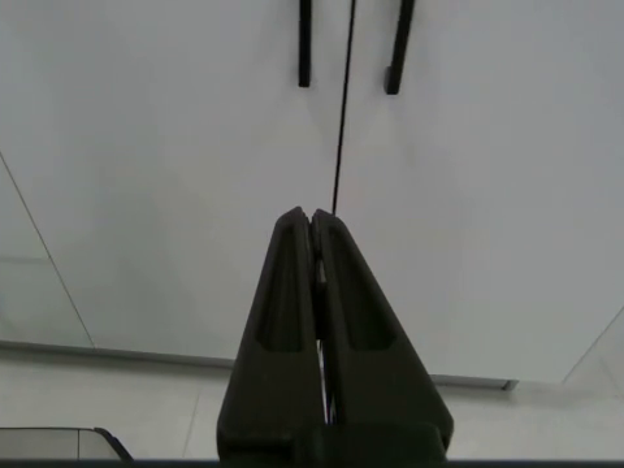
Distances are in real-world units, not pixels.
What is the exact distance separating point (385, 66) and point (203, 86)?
17.6 centimetres

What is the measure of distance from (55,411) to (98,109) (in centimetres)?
58.0

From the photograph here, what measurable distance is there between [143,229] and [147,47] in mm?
234

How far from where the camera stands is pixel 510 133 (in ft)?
1.43

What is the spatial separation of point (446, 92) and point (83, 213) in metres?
0.45

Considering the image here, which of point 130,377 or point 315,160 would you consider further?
point 130,377

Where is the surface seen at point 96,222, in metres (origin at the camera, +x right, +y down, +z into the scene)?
(-0.281, -0.014, 0.528)

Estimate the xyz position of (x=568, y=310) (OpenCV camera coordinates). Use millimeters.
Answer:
(348, 104, 600)

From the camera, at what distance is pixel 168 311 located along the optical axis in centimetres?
64.1

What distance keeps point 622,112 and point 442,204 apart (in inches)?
7.17

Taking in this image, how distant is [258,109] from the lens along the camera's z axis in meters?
0.43

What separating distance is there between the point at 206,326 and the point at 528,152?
504mm

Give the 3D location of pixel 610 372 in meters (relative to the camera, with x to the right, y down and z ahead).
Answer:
(0.558, 0.261, 0.832)

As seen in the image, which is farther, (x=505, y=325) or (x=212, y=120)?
(x=505, y=325)

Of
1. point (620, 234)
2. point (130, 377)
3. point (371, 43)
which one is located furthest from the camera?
point (130, 377)

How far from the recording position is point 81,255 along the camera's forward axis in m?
0.56

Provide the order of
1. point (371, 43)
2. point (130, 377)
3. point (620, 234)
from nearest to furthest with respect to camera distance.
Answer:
point (371, 43), point (620, 234), point (130, 377)

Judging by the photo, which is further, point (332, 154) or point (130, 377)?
point (130, 377)

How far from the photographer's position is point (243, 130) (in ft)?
1.46

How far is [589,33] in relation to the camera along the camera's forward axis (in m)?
0.38

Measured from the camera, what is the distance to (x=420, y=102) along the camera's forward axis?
0.42 meters

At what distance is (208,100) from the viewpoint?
1.383ft

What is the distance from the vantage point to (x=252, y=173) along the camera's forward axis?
1.576 ft
